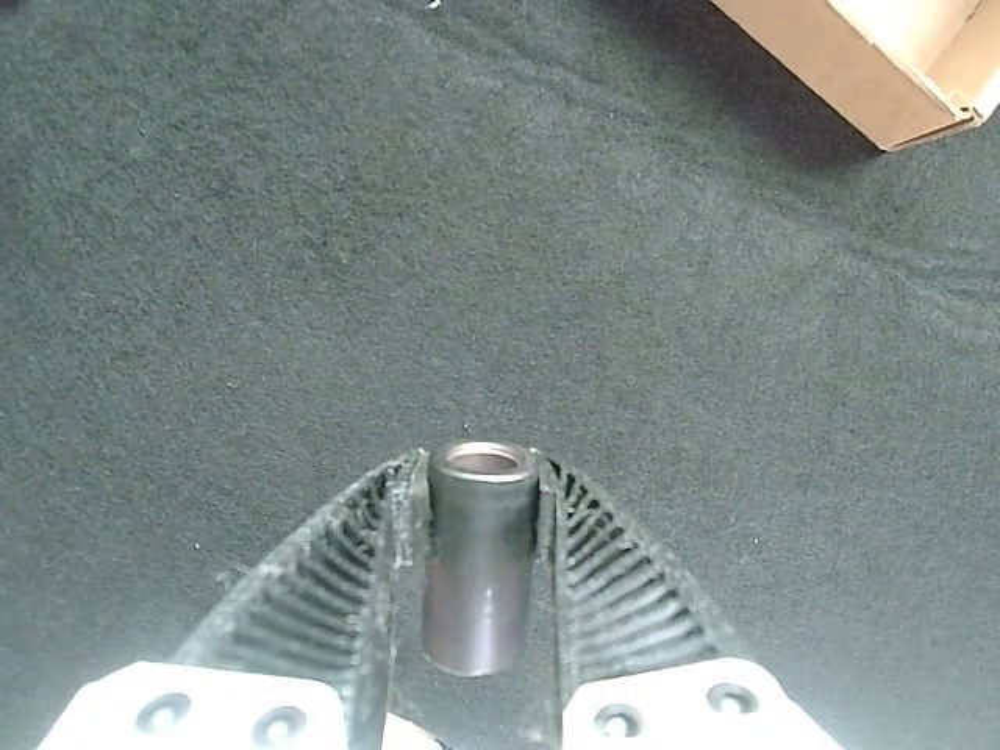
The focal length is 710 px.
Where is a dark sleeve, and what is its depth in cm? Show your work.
Location: (480, 564)
Opposite edges: (476, 675), (486, 442)
Size in pixels = √((486 − 476)² + (675 − 442)²) = 233 px
Actual size ≈ 4.3 cm
Depth = focal length × actual size / size in pixels = 710 × 4.3 / 233 = 13.1 cm
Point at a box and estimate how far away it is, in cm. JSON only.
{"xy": [875, 64], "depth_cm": 21.4}
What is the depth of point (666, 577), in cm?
10.1
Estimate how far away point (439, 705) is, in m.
0.229
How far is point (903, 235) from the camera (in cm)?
25.1
